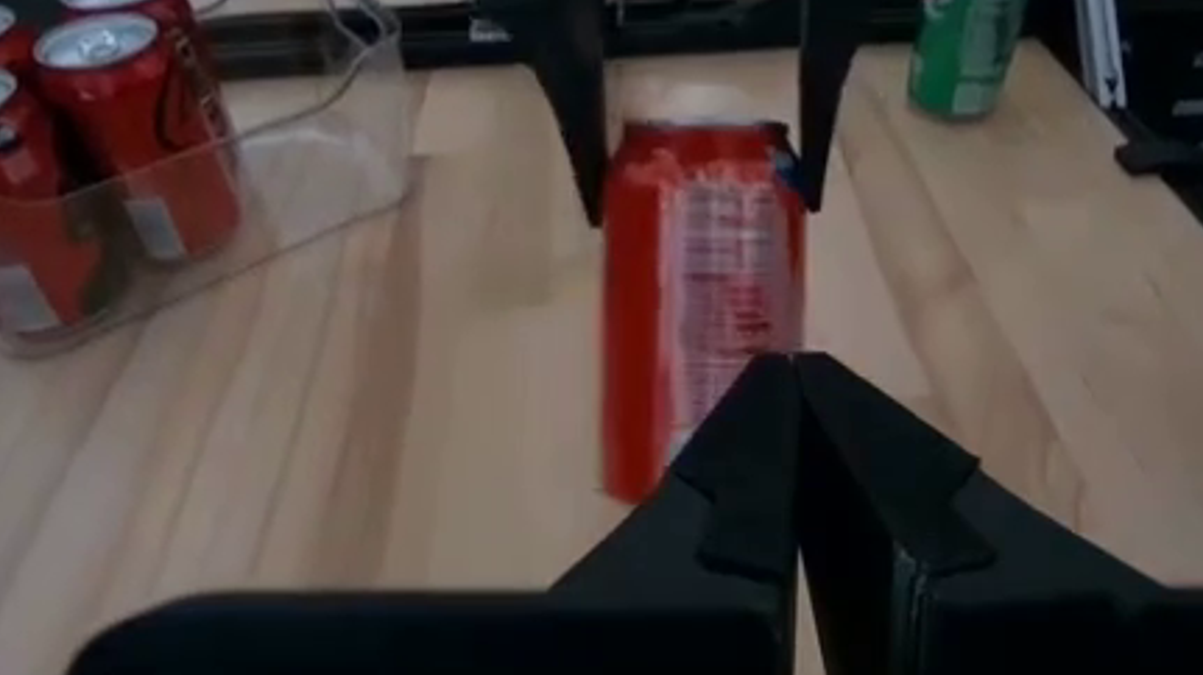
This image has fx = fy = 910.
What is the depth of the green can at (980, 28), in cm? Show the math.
Physical span: about 6.1 cm
Edges: (925, 17), (1018, 37)
Span in pixels = sqrt((1018 - 925)^2 + (37 - 17)^2) = 95 px
Distance from the camera = focal length * physical span / span in pixels = 910 * 6.1 / 95 = 58.4 cm
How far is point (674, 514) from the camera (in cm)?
6.7
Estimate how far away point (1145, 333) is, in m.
0.464
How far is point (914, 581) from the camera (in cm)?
6.1
